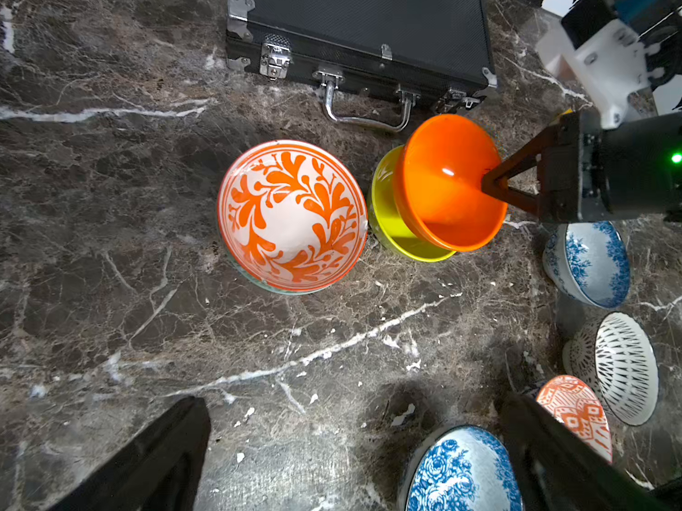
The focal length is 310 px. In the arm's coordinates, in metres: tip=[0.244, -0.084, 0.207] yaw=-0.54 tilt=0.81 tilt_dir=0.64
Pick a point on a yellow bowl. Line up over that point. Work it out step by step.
Yellow bowl: pixel (397, 239)
Where the gripper would land: (271, 356)
Error right in the image ≈ 0.106 m
Error up in the image ≈ 0.099 m
Image right, in the arm's axes = (cos(yaw), sin(yaw)) = (cos(-0.54), sin(-0.54)) = (0.858, -0.514)
Image up, in the arm's axes = (-sin(yaw), cos(yaw)) = (0.514, 0.858)
Move = error right × image right + error up × image up = 0.106 × (0.858, -0.514) + 0.099 × (0.514, 0.858) = (0.142, 0.030) m
Goal = tip + move = (0.244, -0.084) + (0.142, 0.030) = (0.386, -0.054) m
Length of the move = √(0.142² + 0.030²) = 0.145 m
Lined up already (within 0.02 m)? 0.145 ≥ 0.02, so no
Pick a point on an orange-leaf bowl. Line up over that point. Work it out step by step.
Orange-leaf bowl: pixel (291, 203)
Where the gripper would land: (271, 356)
Error right in the image ≈ 0.005 m
Error up in the image ≈ 0.123 m
Image right, in the arm's axes = (cos(yaw), sin(yaw)) = (cos(-0.54), sin(-0.54)) = (0.858, -0.514)
Image up, in the arm's axes = (-sin(yaw), cos(yaw)) = (0.514, 0.858)
Move = error right × image right + error up × image up = 0.005 × (0.858, -0.514) + 0.123 × (0.514, 0.858) = (0.068, 0.103) m
Goal = tip + move = (0.244, -0.084) + (0.068, 0.103) = (0.312, 0.019) m
Length of the move = √(0.068² + 0.103²) = 0.123 m
Lined up already (within 0.02 m)? 0.123 ≥ 0.02, so no
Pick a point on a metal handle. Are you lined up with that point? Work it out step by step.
Metal handle: pixel (331, 77)
Where the gripper would land: (271, 356)
Error right in the image ≈ 0.038 m
Error up in the image ≈ 0.255 m
Image right, in the arm's axes = (cos(yaw), sin(yaw)) = (cos(-0.54), sin(-0.54)) = (0.858, -0.514)
Image up, in the arm's axes = (-sin(yaw), cos(yaw)) = (0.514, 0.858)
Move = error right × image right + error up × image up = 0.038 × (0.858, -0.514) + 0.255 × (0.514, 0.858) = (0.164, 0.199) m
Goal = tip + move = (0.244, -0.084) + (0.164, 0.199) = (0.408, 0.115) m
Length of the move = √(0.164² + 0.199²) = 0.258 m
Lined up (within 0.02 m)? 0.258 ≥ 0.02, so no
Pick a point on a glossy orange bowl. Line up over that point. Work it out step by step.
Glossy orange bowl: pixel (450, 215)
Where the gripper would land: (271, 356)
Error right in the image ≈ 0.157 m
Error up in the image ≈ 0.123 m
Image right, in the arm's axes = (cos(yaw), sin(yaw)) = (cos(-0.54), sin(-0.54)) = (0.858, -0.514)
Image up, in the arm's axes = (-sin(yaw), cos(yaw)) = (0.514, 0.858)
Move = error right × image right + error up × image up = 0.157 × (0.858, -0.514) + 0.123 × (0.514, 0.858) = (0.198, 0.025) m
Goal = tip + move = (0.244, -0.084) + (0.198, 0.025) = (0.442, -0.059) m
Length of the move = √(0.198² + 0.025²) = 0.200 m
Lined up already (within 0.02 m)? 0.200 ≥ 0.02, so no
